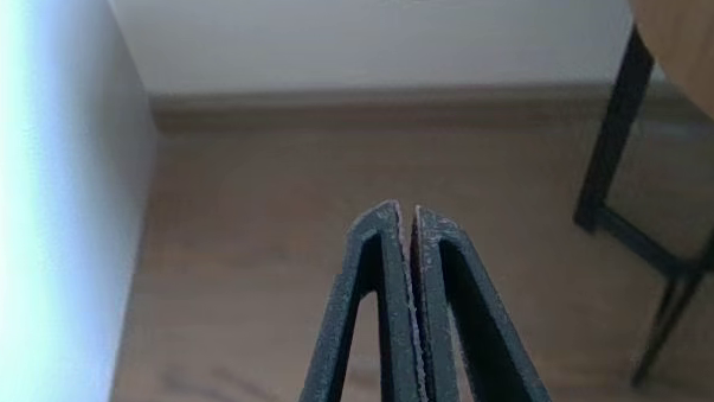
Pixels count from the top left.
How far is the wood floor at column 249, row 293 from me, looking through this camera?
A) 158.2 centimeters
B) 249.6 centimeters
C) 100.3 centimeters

C)

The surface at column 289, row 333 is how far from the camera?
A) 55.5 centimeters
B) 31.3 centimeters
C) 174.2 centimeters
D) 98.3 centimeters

D)

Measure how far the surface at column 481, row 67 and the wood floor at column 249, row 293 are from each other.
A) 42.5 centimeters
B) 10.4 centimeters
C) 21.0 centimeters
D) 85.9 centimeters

A)

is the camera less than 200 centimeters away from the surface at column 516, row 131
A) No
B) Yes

B)

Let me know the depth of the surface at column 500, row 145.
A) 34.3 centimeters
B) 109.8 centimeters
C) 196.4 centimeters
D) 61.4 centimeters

B)

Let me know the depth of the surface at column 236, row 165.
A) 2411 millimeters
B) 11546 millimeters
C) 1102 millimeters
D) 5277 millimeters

C)

